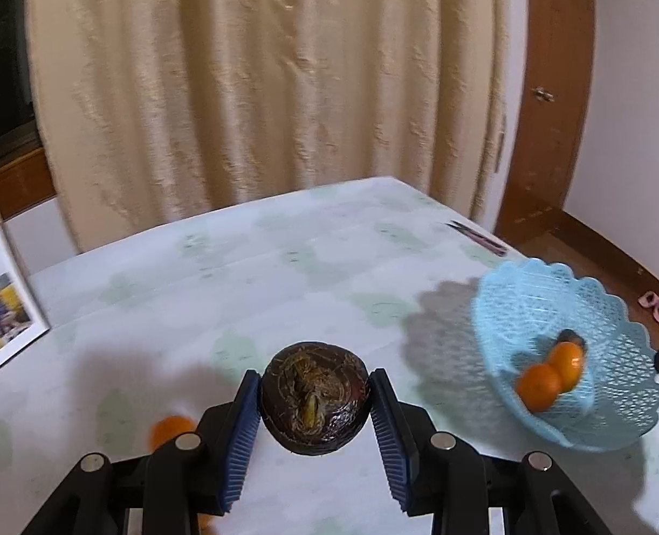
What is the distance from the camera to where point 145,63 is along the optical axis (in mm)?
400

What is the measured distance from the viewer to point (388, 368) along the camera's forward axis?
0.267 m

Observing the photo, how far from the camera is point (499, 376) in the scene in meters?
0.200

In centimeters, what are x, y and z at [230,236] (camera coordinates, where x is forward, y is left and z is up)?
(43.3, 13.3, 4.3)

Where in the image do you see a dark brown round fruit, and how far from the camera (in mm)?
[315, 405], 94 mm

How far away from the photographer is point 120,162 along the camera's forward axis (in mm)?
525

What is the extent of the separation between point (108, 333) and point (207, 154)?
18.47 inches

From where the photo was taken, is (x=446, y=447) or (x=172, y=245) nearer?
(x=446, y=447)

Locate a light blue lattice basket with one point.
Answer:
(610,386)

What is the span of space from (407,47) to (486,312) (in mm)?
731

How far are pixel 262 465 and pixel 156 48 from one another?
0.586 metres

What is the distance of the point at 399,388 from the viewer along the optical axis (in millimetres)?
251

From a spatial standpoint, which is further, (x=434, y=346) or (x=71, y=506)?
(x=434, y=346)

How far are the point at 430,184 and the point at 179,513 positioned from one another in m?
1.044

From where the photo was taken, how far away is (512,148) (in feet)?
4.273

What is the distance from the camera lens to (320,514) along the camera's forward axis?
0.169 m

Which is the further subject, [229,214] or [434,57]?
[434,57]

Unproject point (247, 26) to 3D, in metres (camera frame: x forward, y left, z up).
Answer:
(0.540, 0.160, 0.505)

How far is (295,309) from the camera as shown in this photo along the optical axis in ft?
1.066
